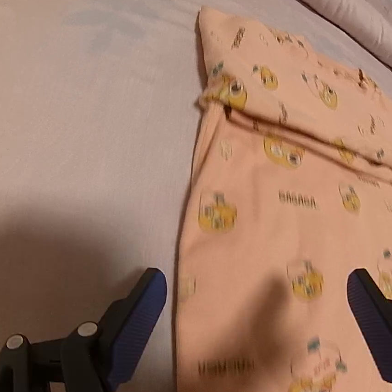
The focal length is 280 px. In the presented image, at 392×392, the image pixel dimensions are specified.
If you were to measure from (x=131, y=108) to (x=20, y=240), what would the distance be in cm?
10.9

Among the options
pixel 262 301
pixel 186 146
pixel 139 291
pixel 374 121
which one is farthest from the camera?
pixel 374 121

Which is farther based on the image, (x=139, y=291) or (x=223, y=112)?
(x=223, y=112)

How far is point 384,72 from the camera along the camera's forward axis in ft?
1.39

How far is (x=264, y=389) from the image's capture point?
0.12 m

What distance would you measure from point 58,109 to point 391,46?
0.60 m

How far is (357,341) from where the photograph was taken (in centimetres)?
15.1

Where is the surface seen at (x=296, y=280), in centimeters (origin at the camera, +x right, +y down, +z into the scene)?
(6.0, 5.3, 16.0)

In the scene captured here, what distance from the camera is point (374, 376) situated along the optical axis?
0.14 meters

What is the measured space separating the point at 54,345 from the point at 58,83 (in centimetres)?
16.5

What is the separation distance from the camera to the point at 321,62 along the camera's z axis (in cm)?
31.4

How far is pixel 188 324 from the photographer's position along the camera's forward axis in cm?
12.7

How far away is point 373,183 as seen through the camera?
24.2 centimetres

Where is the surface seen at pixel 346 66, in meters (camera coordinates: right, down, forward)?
(0.212, -0.196, 0.341)

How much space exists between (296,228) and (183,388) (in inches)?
4.87

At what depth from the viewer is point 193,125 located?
0.19m

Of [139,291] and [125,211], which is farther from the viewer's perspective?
[125,211]

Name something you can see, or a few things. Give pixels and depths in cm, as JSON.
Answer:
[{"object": "pale lilac bed sheet", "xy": [44, 118], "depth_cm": 15.6}, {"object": "peach patterned cloth", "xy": [318, 105], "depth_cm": 24.6}, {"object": "peach garment", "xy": [305, 229], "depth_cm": 18.1}]
